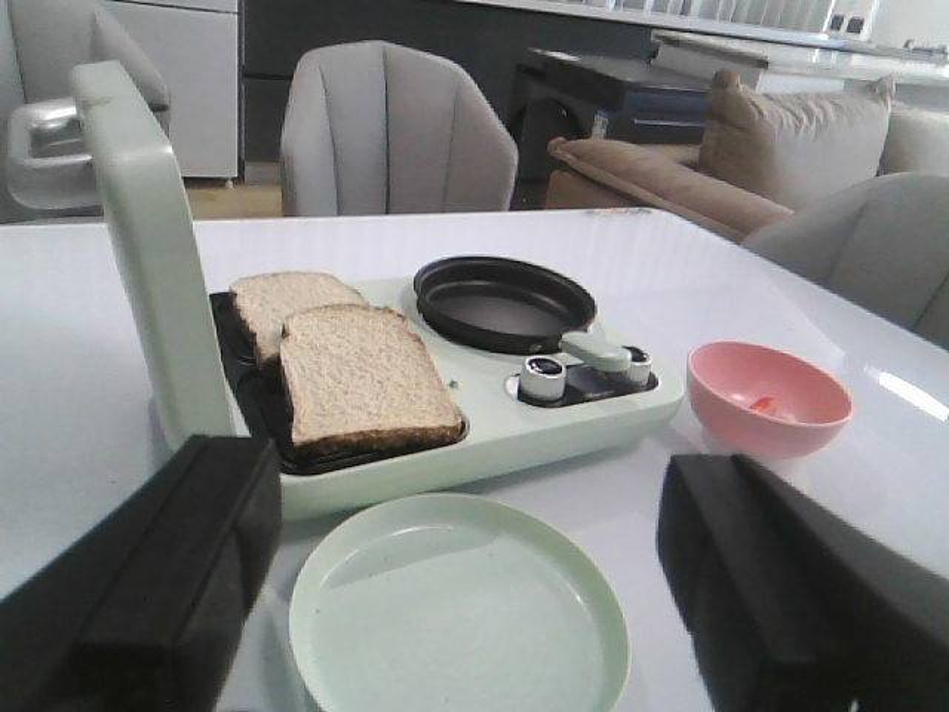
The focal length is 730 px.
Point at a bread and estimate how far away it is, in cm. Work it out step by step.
Location: (366, 392)
Opposite edges: (285, 384), (436, 371)
Apparent size = sqrt((436 - 285)^2 + (384 - 371)^2) = 152 px
Actual size ≈ 10.3 cm
Depth = focal length * actual size / apparent size = 730 * 10.3 / 152 = 49.5 cm
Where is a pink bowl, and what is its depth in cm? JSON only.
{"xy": [773, 419], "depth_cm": 55.4}
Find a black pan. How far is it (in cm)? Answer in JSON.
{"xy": [498, 304], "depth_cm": 67.7}
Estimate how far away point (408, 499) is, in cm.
46.6
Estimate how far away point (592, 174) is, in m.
1.971
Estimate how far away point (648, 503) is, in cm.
53.8
